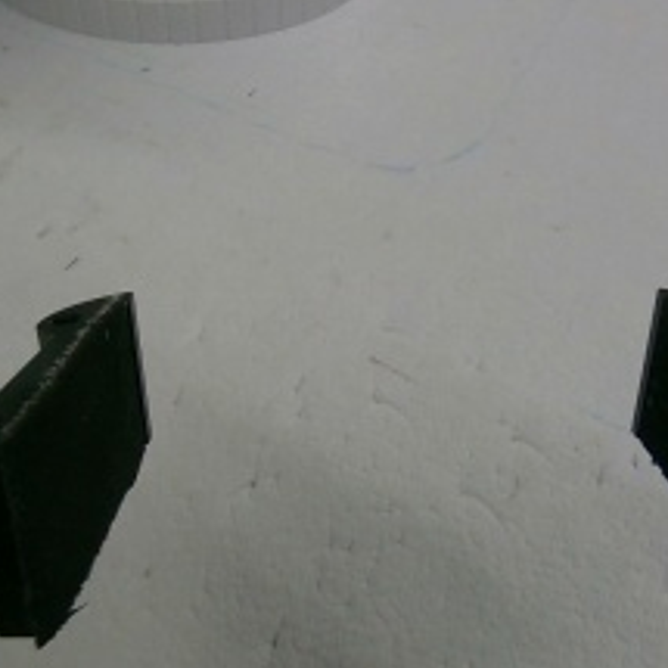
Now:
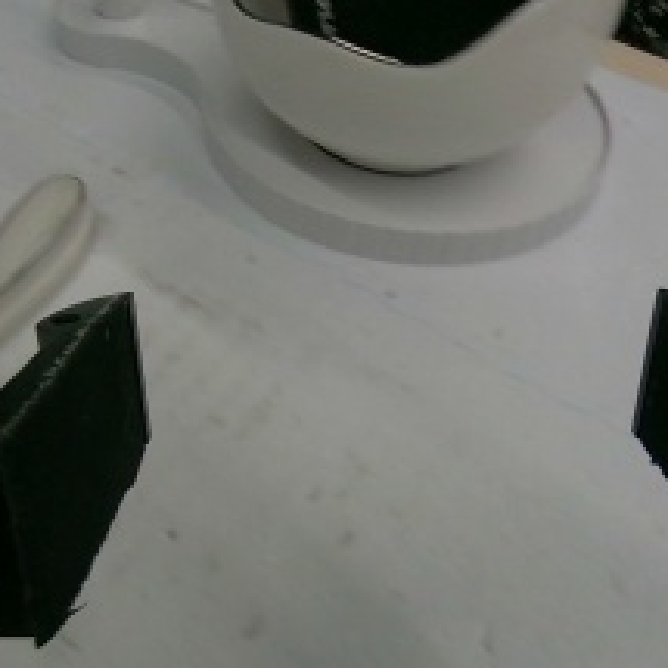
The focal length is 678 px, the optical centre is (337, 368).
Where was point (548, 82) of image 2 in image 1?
out of view
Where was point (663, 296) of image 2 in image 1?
on the gripper
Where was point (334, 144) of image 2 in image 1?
out of view
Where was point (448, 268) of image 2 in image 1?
[208, 45]
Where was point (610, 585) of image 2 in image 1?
[327, 280]
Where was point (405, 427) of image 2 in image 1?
[144, 173]
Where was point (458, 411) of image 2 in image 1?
[198, 157]
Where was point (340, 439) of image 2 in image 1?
[76, 187]
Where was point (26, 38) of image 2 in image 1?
out of view
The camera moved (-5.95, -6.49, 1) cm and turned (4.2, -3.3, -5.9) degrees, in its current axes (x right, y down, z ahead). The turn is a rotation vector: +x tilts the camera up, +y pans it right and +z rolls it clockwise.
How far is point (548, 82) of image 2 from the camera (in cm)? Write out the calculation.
In image 1: out of view, so can't triangulate
Estimated depth ≈ 20.1 cm
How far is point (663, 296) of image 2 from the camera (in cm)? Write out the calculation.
In image 1: it moves with the camera, so can't triangulate
Estimated depth ≈ 10.0 cm
